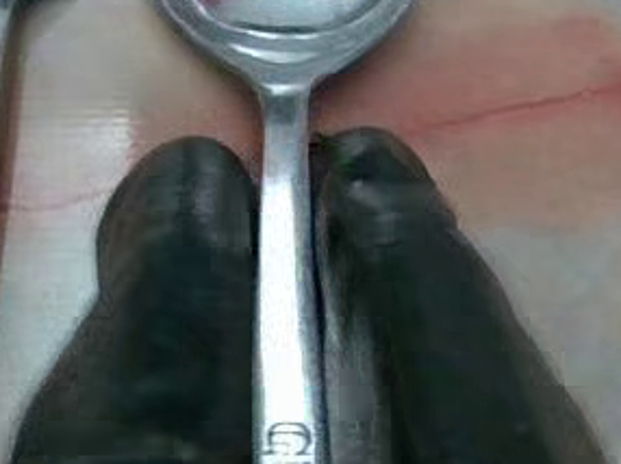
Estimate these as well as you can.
Relative to the camera, the surface at (14,287) sits at a depth of ninety-four millimetres.
The spoon at (289,57) appears at a camera distance of one hundred nineteen millimetres.
A string stretched from the spoon at (289,57) to the surface at (617,135) would measure forty-five millimetres.
The camera is separated from the surface at (617,135) by one hundred twenty-three millimetres.
Of the surface at (272,42) and the surface at (298,285), the camera is farther from the surface at (272,42).
The camera sees the surface at (270,29) at a depth of one hundred twenty millimetres.
